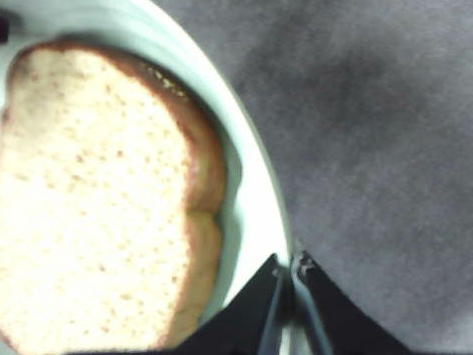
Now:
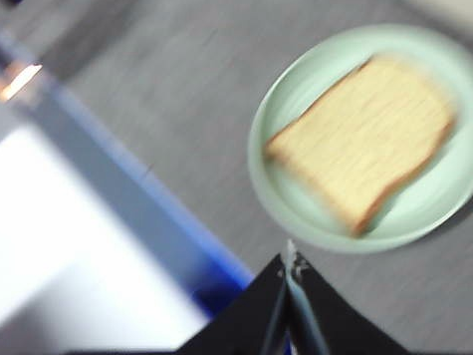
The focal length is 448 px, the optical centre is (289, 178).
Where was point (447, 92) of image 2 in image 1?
out of view
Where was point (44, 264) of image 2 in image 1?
out of view
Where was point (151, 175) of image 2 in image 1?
hidden
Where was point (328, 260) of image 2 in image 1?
out of view
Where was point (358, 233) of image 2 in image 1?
out of view
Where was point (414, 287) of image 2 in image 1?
out of view
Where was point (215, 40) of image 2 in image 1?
hidden
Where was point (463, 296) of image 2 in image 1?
out of view
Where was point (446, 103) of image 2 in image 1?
out of view
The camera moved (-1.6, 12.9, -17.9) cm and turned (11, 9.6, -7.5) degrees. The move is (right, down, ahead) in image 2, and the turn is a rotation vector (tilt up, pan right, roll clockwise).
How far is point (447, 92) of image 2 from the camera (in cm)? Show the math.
In image 1: out of view, so can't triangulate
Depth ≈ 39.2 cm
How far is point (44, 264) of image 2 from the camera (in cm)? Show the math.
In image 1: out of view, so can't triangulate
Depth ≈ 42.1 cm
